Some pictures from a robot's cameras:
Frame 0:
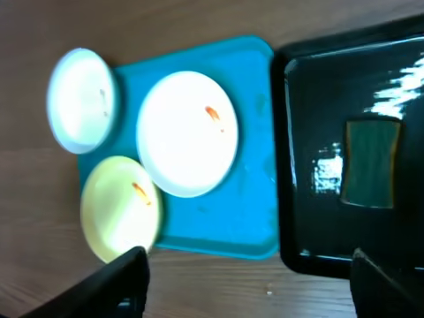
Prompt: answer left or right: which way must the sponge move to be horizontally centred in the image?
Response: left

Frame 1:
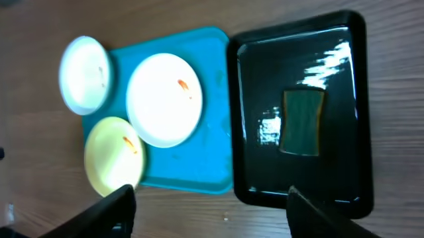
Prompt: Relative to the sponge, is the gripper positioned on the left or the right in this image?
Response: left

